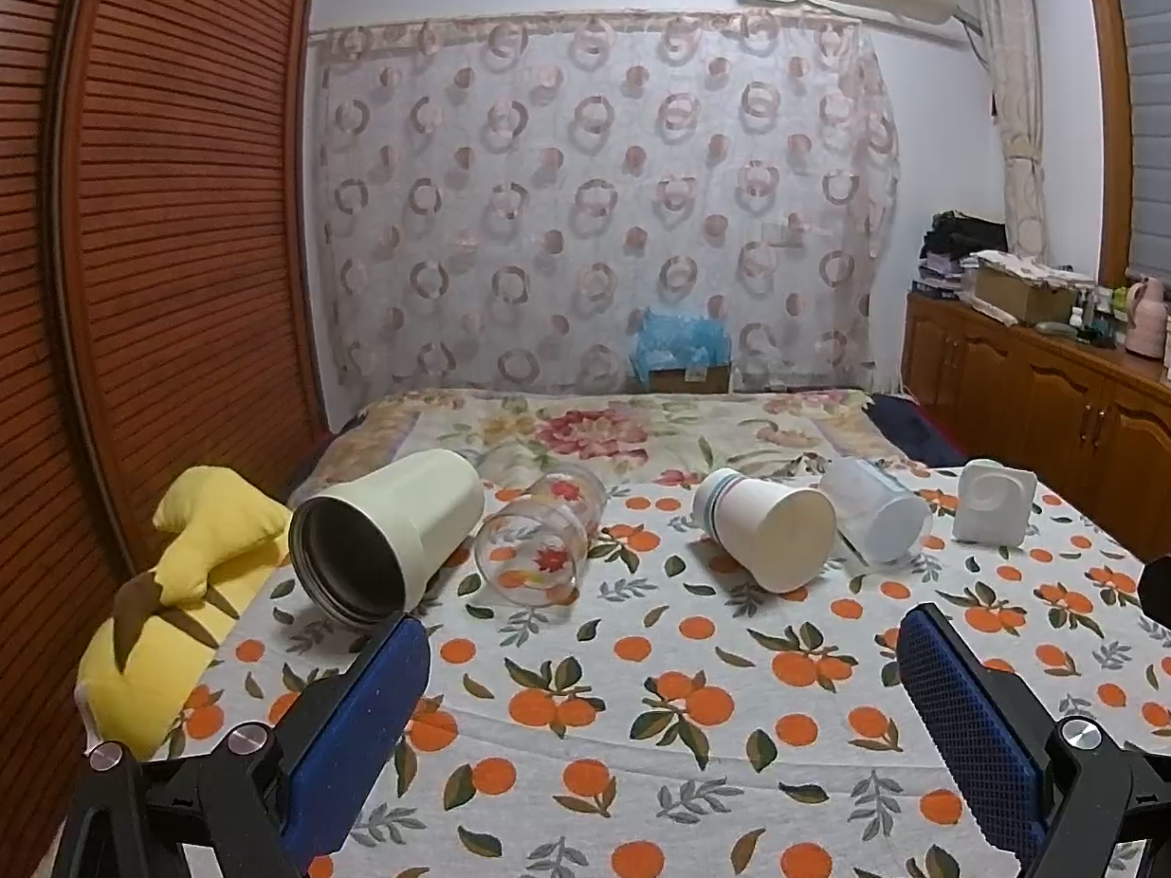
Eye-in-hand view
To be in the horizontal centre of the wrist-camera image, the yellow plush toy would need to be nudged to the right.
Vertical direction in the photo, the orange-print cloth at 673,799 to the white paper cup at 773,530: up.
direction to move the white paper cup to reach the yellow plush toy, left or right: left
